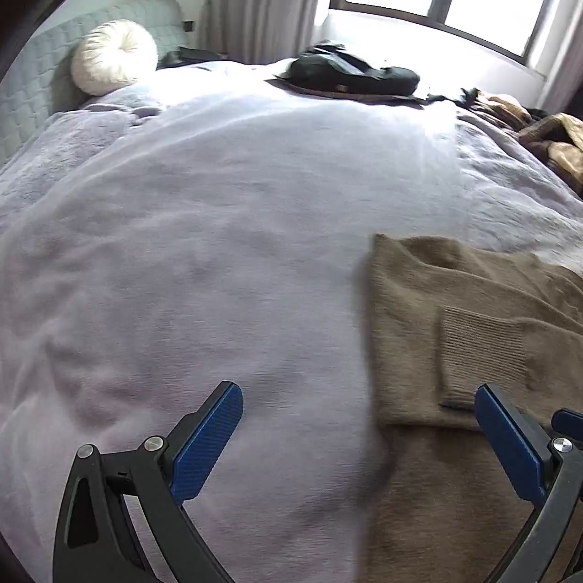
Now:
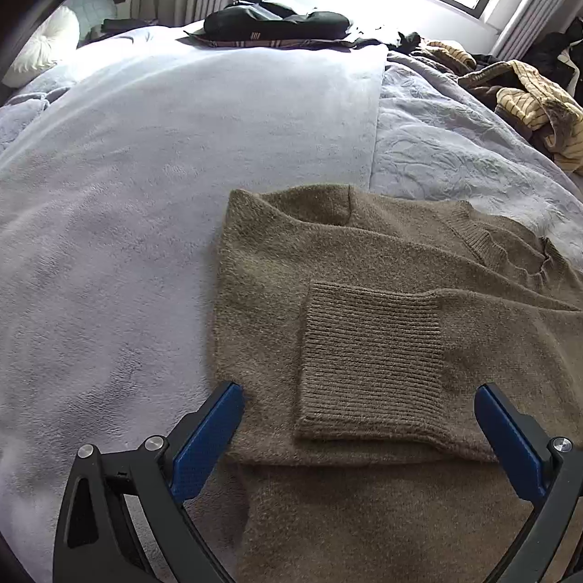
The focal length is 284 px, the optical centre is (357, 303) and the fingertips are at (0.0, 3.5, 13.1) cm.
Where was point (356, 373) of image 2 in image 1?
[474, 366]
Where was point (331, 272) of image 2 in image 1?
[451, 302]
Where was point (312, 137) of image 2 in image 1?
[418, 195]
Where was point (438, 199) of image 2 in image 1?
[513, 252]
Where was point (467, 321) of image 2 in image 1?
[539, 341]
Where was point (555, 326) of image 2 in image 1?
out of view
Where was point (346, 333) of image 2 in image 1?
[467, 341]
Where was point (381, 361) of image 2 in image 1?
[488, 361]
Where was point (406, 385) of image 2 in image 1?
[503, 379]
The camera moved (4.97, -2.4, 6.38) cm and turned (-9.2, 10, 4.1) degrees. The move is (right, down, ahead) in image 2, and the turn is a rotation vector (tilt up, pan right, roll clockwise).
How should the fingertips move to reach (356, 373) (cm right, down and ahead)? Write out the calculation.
Same point in image 1: (474, 366)
Lens distortion: too large to triangulate
Depth ~ 13.3 cm
Right of the camera = (x - centre x) * depth / focal length = (356 - 357) * 13.3 / 284 = 0.0 cm
Down from the camera = (y - centre y) * depth / focal length = (373 - 303) * 13.3 / 284 = 3.3 cm
From the fingertips = (right, down, depth) - fingertips = (0.0, 3.3, 13.3) - (0.0, 3.5, 13.1) = (0.0, -0.2, 0.2) cm
Is that point where the fingertips would close? yes
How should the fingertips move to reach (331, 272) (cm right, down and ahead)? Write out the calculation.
Same point in image 1: (451, 302)
Lens distortion: too large to triangulate
Depth ~ 16.3 cm
Right of the camera = (x - centre x) * depth / focal length = (331 - 357) * 16.3 / 284 = -1.5 cm
Down from the camera = (y - centre y) * depth / focal length = (272 - 303) * 16.3 / 284 = -1.8 cm
From the fingertips = (right, down, depth) - fingertips = (-1.5, -1.8, 16.3) - (0.0, 3.5, 13.1) = (-1.5, -5.3, 3.2) cm
Is that point where the fingertips would close? no
